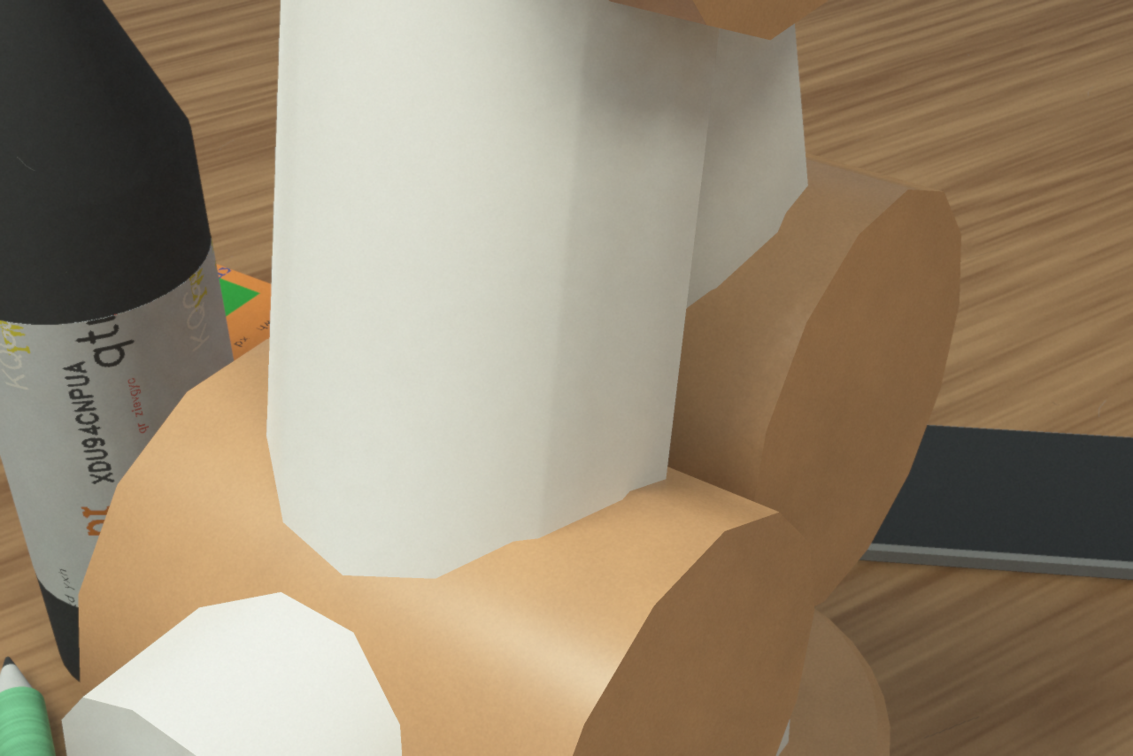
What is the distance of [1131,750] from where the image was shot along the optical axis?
50.7 centimetres

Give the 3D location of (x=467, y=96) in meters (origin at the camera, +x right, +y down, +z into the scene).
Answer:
(-0.016, -0.046, 0.265)

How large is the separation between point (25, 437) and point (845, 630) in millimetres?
276

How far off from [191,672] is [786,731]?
22.4cm

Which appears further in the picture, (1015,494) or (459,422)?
(1015,494)

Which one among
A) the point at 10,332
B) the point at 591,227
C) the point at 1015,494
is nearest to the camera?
the point at 591,227

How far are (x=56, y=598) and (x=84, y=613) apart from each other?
0.207 meters

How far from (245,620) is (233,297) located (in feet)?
1.088

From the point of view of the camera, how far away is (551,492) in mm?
291

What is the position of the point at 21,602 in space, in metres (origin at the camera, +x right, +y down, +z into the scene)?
(-0.195, 0.080, 0.577)

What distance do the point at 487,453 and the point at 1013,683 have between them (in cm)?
30.6

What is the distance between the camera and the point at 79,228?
1.425 ft

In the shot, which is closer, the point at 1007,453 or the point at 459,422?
the point at 459,422

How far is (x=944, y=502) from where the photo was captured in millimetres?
595

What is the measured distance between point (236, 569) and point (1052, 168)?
0.612 m

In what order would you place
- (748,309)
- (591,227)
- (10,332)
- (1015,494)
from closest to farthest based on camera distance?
(591,227), (748,309), (10,332), (1015,494)

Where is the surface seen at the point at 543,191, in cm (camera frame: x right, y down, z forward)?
(-0.4, -3.1, 27.2)

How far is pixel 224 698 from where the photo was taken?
0.926 feet

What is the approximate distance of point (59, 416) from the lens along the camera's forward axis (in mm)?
468

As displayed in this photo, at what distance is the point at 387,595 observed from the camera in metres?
0.294

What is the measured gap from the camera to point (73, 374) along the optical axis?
45.9cm

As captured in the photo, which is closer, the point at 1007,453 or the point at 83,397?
the point at 83,397

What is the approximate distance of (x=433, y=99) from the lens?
0.267 meters
